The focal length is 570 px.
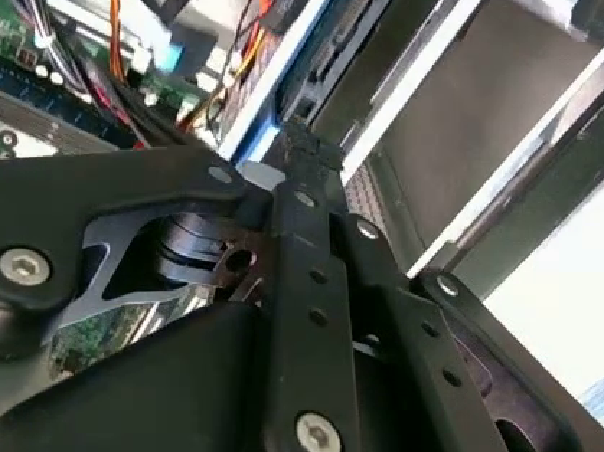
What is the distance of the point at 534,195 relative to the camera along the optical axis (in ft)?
0.608

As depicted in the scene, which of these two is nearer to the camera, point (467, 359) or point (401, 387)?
point (401, 387)

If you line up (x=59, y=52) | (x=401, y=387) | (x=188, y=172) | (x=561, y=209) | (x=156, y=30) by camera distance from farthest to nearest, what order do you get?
(x=59, y=52), (x=561, y=209), (x=156, y=30), (x=188, y=172), (x=401, y=387)

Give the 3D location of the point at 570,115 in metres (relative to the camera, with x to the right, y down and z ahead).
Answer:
(0.081, -0.034, 0.178)

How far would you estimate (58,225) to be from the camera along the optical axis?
0.078m

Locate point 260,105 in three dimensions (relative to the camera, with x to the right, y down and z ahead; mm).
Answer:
(-14, -41, 192)

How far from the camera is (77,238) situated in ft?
0.257

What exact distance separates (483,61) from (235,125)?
0.140 m

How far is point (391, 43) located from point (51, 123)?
21.9 cm

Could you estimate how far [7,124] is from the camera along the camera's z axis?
0.320 m

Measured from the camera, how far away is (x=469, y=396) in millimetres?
84

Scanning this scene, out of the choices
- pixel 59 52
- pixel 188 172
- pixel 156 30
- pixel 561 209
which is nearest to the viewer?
pixel 188 172

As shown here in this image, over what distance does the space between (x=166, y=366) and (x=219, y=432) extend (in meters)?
0.011

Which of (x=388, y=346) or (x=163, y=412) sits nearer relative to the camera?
(x=163, y=412)

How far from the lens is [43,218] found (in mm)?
78

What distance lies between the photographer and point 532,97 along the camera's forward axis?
222 millimetres

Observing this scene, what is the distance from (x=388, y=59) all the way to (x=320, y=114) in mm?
28

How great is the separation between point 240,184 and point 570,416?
0.071 metres

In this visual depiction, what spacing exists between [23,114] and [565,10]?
276 millimetres

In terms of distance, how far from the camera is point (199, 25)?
0.317 meters

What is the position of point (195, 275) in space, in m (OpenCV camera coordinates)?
(-0.021, 0.010, 0.111)

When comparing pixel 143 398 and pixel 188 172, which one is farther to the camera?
pixel 188 172

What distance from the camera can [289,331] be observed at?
7.8 cm
